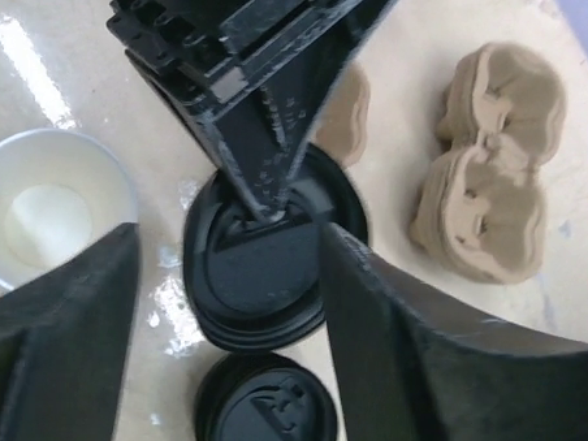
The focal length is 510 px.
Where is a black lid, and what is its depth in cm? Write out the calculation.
Pixel: (253, 290)
Opposite edges: (185, 281), (365, 225)
Size in the image = √((365 − 185)² + (281 − 225)²) = 189 px
True size ≈ 8.2 cm
Distance from the camera = focal length × true size ÷ size in the image = 510 × 8.2 ÷ 189 = 22.1 cm
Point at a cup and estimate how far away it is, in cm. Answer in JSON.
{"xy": [47, 190], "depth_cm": 36.9}
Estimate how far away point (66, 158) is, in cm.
30.7
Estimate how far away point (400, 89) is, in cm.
50.0
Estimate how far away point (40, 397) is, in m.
0.073
